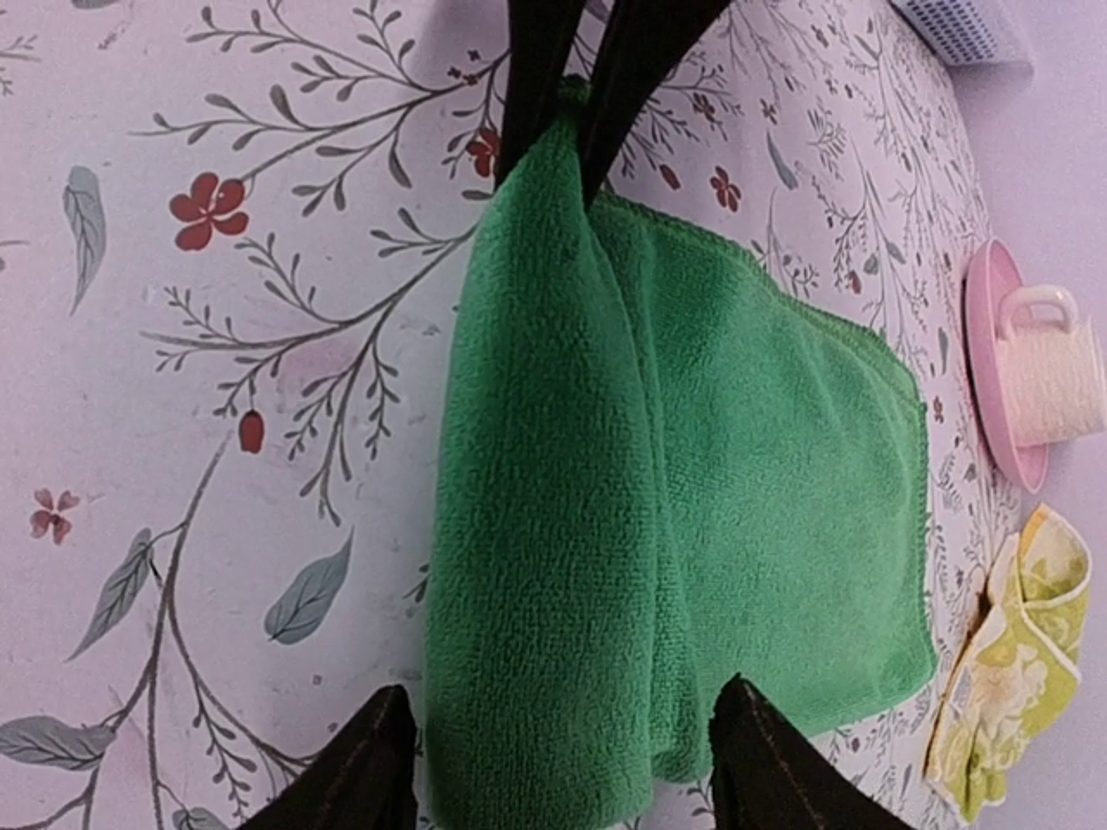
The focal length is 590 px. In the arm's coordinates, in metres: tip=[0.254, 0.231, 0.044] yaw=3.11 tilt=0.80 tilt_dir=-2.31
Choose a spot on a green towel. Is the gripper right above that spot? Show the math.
Green towel: at (682, 476)
Going straight down, the gripper lands at: (563, 712)
Offset right in the picture ≈ 0.058 m
Offset up in the picture ≈ 0.042 m
Picture right, in the arm's axes = (cos(yaw), sin(yaw)) = (cos(3.11), sin(3.11)) = (-1.000, 0.032)
Picture up, in the arm's axes = (-sin(yaw), cos(yaw)) = (-0.032, -1.000)
Move = offset right * picture right + offset up * picture up = 0.058 * (-1.000, 0.032) + 0.042 * (-0.032, -1.000) = (-0.059, -0.040) m
Goal = tip + move = (0.254, 0.231) + (-0.059, -0.040) = (0.195, 0.191) m
Length of the move = sqrt((-0.059)^2 + (-0.040)^2) = 0.071 m
Lined up (within 0.02 m)? 0.071 >= 0.02, so no
